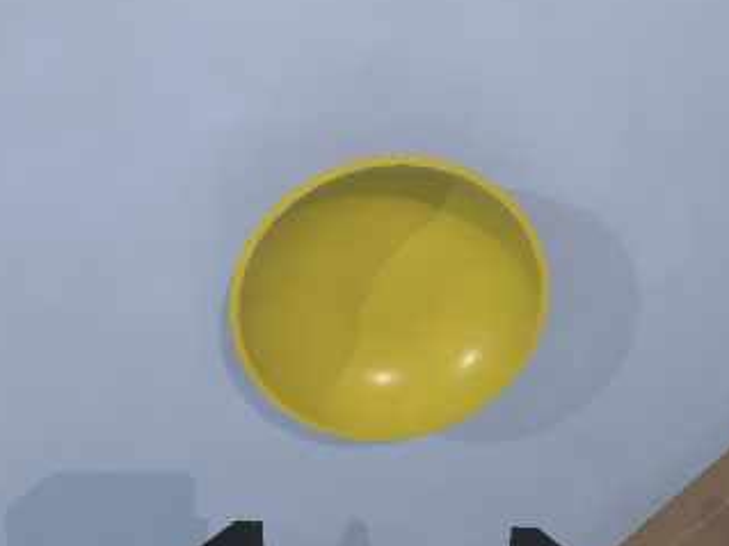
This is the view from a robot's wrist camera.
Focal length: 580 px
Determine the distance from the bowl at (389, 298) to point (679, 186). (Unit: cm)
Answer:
They're about 12.7 centimetres apart.
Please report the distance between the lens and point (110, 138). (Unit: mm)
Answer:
About 204 millimetres.
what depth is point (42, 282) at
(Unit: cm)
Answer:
Approximately 22.3 centimetres.
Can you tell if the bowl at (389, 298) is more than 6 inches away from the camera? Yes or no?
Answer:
Yes.
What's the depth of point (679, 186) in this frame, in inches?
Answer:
I'd say 9.1 inches.
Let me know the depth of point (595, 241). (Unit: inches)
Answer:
About 9.3 inches from the camera.
